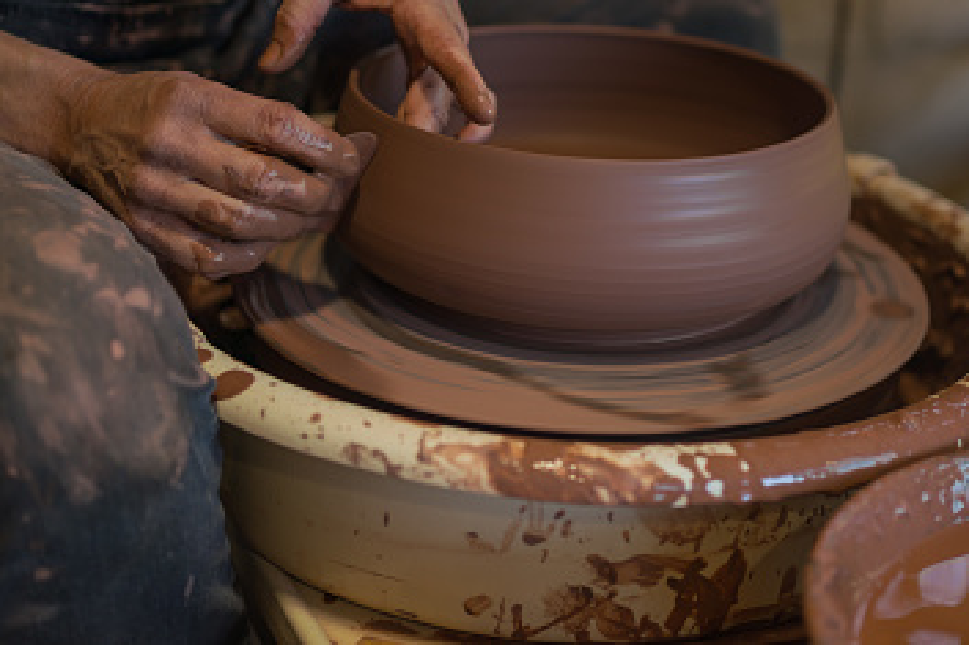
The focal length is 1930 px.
the spinning wheel disc distance to camera = 38.7in.
dist the spinning wheel disc located at (588, 380) to the wet clay pot located at (602, 185) = 4.1in.
the wet clay pot located at (602, 185) range from camera = 37.4in.
measured distance pixel (673, 100) to pixel (649, 396) = 10.8in.
far object pixel (525, 284) vs pixel (673, 100) = Pixel (673, 100).
pixel (649, 396) observed depth = 38.3in.
